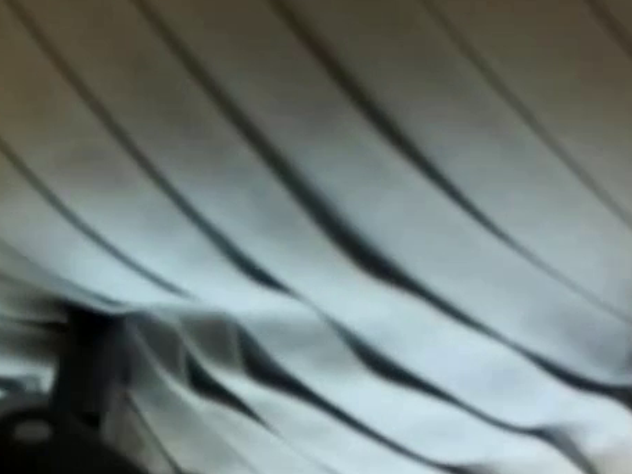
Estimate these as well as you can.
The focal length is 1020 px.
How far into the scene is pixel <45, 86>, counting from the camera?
Approximately 0.128 m.
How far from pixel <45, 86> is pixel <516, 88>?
Approximately 0.059 m.
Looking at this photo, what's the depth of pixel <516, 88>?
Approximately 0.130 m.
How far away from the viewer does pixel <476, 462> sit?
Approximately 0.162 m.
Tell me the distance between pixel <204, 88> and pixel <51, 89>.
Approximately 0.020 m.
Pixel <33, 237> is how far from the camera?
Approximately 0.136 m.
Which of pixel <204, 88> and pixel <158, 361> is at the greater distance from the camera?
Pixel <158, 361>.
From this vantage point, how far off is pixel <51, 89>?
Approximately 0.128 m.
